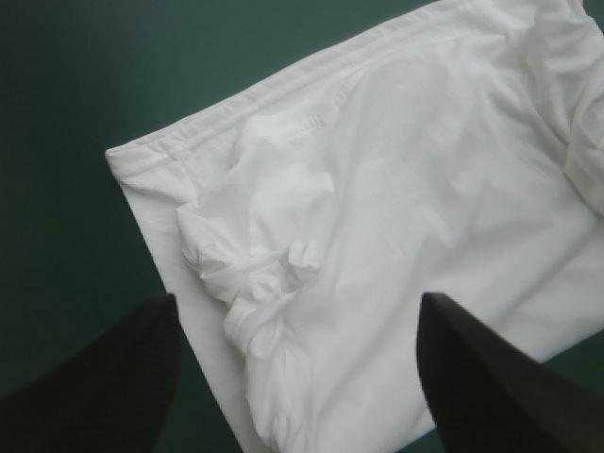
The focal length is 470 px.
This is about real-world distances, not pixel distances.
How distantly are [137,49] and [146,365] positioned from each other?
1.186 feet

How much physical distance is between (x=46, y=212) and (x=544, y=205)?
40.3 centimetres

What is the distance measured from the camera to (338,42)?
0.414 metres

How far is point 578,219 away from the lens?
1.293ft

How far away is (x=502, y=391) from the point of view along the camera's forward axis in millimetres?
76

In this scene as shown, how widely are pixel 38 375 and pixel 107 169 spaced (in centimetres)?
16.1

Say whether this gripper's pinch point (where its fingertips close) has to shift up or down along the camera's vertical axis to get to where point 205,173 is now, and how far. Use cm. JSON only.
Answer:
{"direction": "up", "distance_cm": 5.6}

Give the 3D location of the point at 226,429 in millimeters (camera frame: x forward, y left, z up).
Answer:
(346, 53, -167)

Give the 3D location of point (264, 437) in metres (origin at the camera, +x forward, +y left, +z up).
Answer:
(0.315, 0.022, -0.157)

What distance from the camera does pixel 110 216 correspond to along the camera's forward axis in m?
0.371

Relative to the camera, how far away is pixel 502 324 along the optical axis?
372mm

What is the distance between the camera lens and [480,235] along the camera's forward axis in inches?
15.19

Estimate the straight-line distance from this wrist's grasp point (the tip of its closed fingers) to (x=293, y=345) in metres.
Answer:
0.244

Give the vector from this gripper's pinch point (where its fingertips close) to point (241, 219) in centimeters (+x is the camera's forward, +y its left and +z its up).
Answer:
(24.4, 4.6, 1.9)

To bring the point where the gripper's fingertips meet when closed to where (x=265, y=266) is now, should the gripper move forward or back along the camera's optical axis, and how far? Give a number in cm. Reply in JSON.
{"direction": "forward", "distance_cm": 22.9}

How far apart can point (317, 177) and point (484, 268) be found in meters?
0.154

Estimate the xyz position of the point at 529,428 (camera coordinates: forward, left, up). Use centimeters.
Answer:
(6.7, -3.3, -3.2)

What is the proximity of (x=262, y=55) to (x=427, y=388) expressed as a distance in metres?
0.347

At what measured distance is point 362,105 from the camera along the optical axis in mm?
400

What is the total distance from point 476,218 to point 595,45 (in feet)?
0.639

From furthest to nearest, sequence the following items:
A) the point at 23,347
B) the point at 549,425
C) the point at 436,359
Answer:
1. the point at 23,347
2. the point at 436,359
3. the point at 549,425

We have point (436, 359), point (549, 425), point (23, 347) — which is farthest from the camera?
point (23, 347)

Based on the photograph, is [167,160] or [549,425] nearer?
[549,425]

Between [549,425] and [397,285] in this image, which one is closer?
[549,425]

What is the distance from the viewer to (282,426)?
31.8 centimetres

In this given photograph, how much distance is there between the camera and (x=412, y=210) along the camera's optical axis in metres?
0.386

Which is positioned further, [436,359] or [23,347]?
[23,347]
